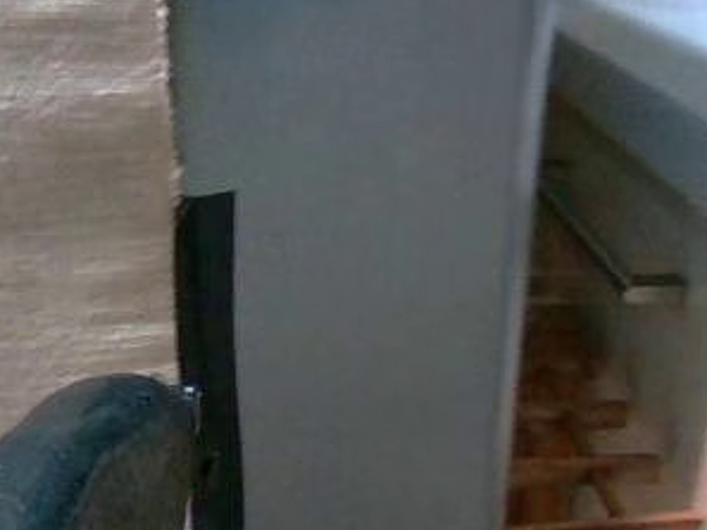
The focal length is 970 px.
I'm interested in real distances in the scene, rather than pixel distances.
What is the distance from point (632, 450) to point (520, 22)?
0.27 m

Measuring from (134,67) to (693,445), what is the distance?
28.2 cm

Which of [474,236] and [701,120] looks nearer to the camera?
[474,236]

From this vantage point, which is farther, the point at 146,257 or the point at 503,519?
the point at 503,519

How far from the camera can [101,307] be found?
0.27 m

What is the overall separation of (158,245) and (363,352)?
2.69 inches

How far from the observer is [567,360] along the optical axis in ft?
1.75

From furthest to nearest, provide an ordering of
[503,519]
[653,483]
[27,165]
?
[653,483] → [503,519] → [27,165]

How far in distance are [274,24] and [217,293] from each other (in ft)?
0.25

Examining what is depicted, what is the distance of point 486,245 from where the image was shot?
28.7 centimetres

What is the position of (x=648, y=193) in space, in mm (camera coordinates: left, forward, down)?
(-139, 446, -34)

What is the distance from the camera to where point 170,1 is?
0.25 m

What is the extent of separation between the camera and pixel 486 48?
26.3 cm

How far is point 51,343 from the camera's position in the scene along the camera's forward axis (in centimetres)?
26.9

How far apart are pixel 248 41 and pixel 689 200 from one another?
0.23 m

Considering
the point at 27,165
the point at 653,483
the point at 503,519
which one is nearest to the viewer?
the point at 27,165

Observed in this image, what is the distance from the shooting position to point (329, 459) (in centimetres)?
30.4

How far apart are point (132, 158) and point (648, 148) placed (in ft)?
0.87

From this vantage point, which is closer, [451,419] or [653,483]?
[451,419]

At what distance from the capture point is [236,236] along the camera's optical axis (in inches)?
10.71

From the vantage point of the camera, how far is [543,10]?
0.27 m

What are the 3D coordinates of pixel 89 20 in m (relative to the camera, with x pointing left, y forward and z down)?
(0.062, 0.239, -0.058)

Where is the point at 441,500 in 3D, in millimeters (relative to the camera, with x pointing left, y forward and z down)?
(-30, 320, 79)
